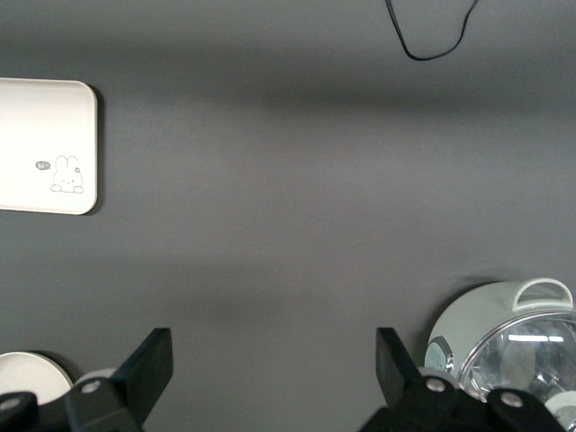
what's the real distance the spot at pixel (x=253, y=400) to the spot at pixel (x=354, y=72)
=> The 3D distance between the spot at pixel (x=253, y=400) and the spot at pixel (x=354, y=72) comes to 57.6 cm.
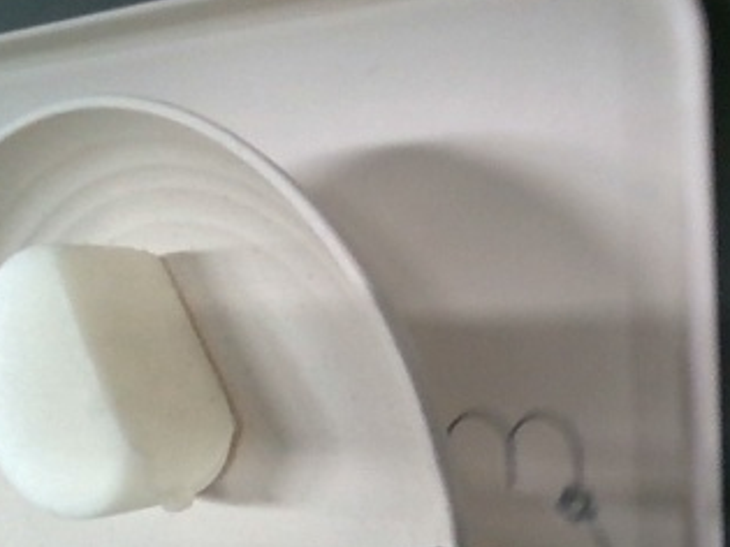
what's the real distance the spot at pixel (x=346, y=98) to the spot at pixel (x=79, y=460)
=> The 3D distance between the spot at pixel (x=346, y=98) and the spot at pixel (x=79, y=460) comes to 12.2 cm.
